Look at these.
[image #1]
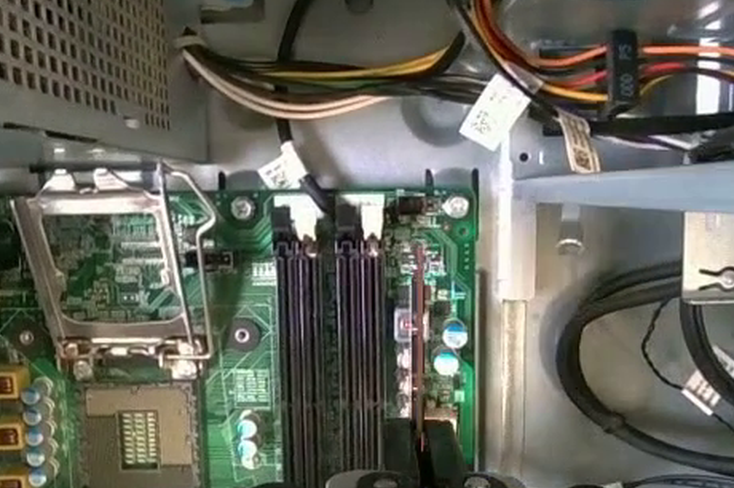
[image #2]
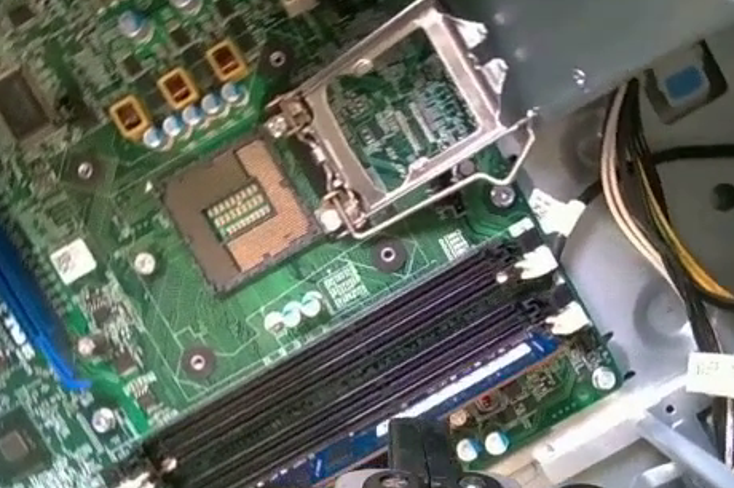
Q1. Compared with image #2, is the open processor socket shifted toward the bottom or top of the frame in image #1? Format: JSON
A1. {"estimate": "bottom"}

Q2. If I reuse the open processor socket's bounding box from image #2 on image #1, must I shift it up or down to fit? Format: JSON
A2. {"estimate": "down"}

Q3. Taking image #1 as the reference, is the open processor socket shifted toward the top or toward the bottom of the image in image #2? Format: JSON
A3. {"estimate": "toward the top"}

